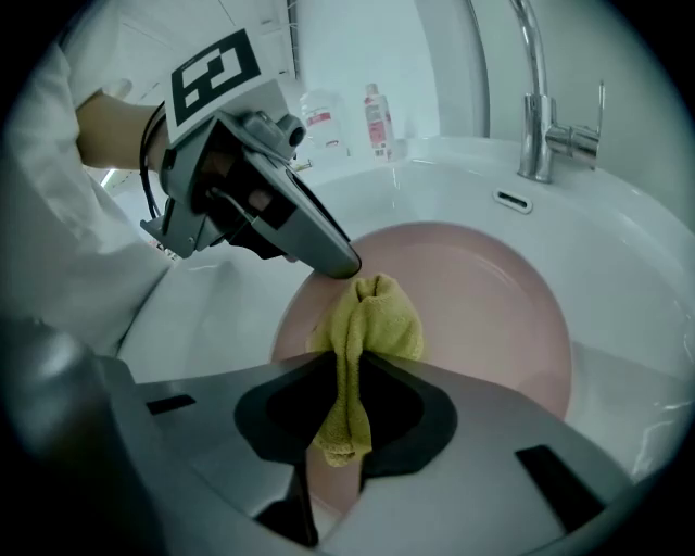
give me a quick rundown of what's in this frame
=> A gripper in the foreground is pinching a cloth over a round pink dish-like object in a white sink. A second handheld gripper with a black-and-white marker reaches in from the upper left, with a person's arm behind it. There's a tap at the upper right and a couple of bottles behind the basin.
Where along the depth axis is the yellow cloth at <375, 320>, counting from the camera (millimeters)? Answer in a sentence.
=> The yellow cloth at <375, 320> sits about 110 mm away.
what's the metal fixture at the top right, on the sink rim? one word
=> Faucet
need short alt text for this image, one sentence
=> Two grippers working with a yellow cloth over a round pink item in a white sink.
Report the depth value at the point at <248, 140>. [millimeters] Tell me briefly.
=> 65 mm from the camera.
